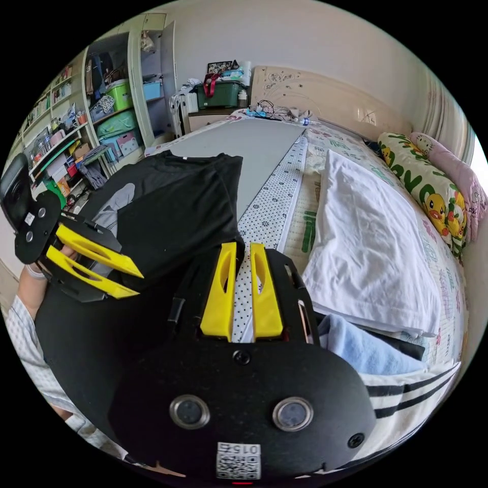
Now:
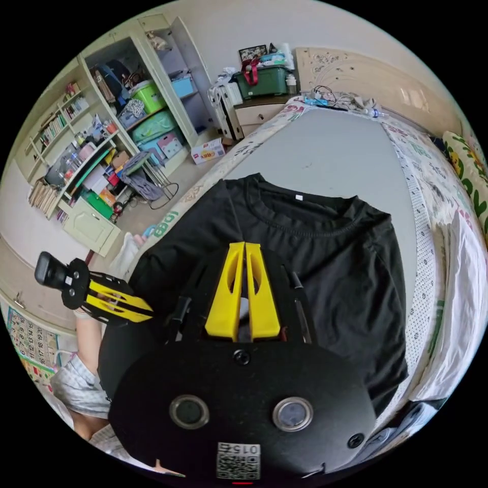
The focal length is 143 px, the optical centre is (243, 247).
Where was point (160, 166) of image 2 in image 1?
[115, 162]
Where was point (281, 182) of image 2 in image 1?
[181, 155]
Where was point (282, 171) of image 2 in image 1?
[186, 150]
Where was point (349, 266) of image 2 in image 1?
[195, 180]
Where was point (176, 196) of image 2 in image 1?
hidden
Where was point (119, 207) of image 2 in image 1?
[72, 200]
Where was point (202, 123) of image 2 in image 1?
[161, 128]
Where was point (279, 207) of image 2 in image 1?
[171, 164]
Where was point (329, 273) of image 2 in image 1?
[180, 184]
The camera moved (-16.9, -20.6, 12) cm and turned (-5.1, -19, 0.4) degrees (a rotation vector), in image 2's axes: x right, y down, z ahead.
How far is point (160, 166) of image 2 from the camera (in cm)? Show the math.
In image 1: (115, 162)
Lens distortion: too large to triangulate
Depth by eye ≈ 161.0 cm
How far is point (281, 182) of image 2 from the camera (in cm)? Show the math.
In image 1: (181, 155)
Lens distortion: too large to triangulate
Depth by eye ≈ 31.7 cm
